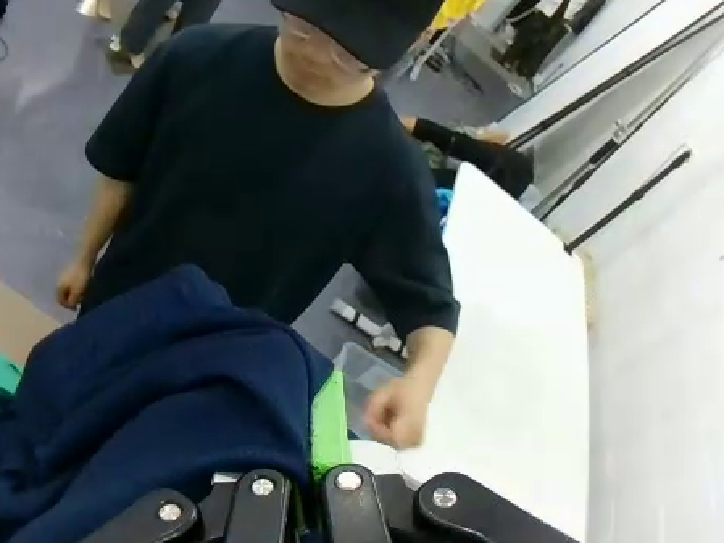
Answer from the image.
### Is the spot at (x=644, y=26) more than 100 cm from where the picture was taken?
Yes.

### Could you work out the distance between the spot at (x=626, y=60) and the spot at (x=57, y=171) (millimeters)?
3252 mm.

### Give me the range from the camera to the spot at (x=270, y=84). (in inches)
29.7 in.

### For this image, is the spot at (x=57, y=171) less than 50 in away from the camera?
No.

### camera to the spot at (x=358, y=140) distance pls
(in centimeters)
80.3 cm.

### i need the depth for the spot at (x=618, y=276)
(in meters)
2.565 m.

